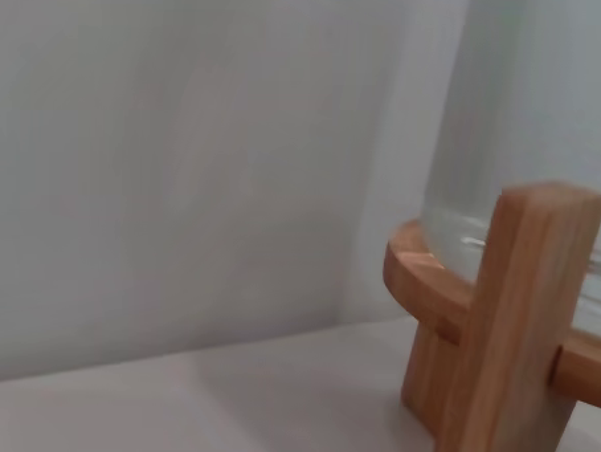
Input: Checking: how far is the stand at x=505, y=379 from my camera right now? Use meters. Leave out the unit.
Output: 0.191
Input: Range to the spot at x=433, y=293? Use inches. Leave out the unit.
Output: 9.3
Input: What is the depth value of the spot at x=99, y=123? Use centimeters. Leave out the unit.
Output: 34.1
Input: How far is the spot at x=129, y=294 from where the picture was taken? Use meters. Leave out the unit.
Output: 0.380
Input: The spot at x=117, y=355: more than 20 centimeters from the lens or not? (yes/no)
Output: Yes
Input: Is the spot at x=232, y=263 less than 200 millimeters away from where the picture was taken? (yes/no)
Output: No
